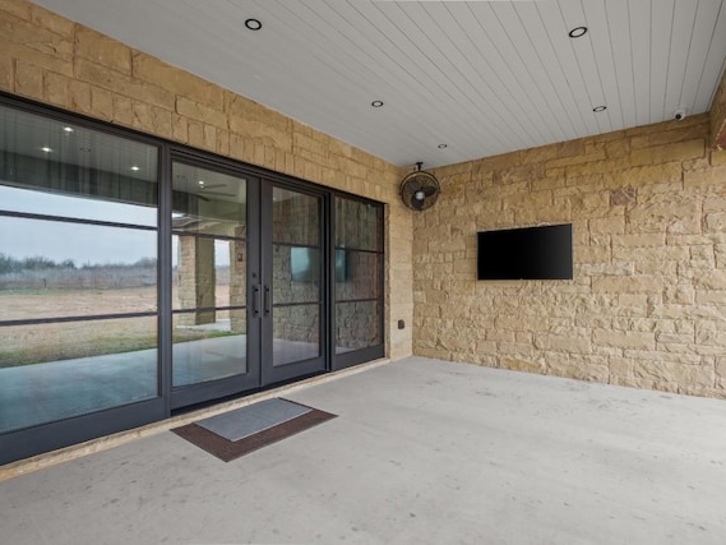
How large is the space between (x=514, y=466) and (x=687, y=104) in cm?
377

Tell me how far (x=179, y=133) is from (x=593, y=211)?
446 centimetres

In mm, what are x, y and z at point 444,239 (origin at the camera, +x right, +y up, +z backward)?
(1187, 488, -5530)

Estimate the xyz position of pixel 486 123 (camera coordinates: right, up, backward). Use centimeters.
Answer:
(133, 161, -409)

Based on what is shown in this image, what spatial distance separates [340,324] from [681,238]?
3810 mm

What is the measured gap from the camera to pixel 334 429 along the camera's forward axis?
293cm

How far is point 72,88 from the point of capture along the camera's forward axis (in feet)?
7.72

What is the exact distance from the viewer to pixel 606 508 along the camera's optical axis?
6.59 feet

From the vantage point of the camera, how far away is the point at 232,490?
6.73 ft

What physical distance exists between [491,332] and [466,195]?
1933 mm

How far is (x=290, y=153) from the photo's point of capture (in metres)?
3.89

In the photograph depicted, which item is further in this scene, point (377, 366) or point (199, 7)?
point (377, 366)

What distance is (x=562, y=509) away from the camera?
1.99 meters

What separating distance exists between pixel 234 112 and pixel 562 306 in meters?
4.26

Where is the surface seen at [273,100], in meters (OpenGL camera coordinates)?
(-0.85, 1.63, -3.47)

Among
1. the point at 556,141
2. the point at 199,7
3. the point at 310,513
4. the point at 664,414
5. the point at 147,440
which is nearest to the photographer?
the point at 310,513

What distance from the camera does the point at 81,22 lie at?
2356 mm

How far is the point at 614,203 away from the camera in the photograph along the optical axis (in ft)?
14.3

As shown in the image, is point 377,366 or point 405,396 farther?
point 377,366

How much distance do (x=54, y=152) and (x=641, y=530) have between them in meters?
4.03

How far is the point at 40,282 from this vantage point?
7.69ft

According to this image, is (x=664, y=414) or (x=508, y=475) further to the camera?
(x=664, y=414)

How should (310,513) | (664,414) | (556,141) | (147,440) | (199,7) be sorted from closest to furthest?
(310,513)
(199,7)
(147,440)
(664,414)
(556,141)
